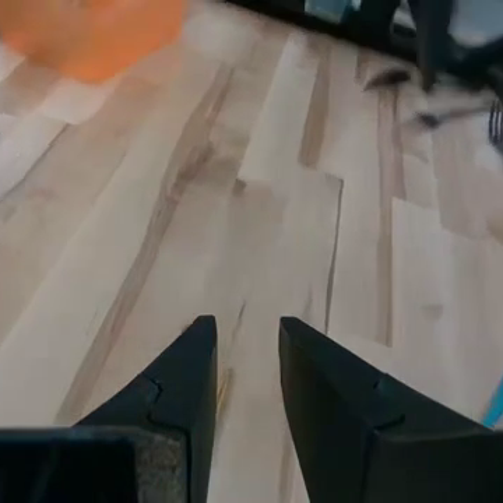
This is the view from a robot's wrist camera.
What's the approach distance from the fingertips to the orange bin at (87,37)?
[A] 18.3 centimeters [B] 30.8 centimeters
[B]
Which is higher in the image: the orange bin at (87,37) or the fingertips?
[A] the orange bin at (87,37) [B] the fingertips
[A]
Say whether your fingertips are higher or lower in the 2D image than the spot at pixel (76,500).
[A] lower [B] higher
[B]
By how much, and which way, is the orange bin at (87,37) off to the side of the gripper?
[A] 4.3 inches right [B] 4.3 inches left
[B]
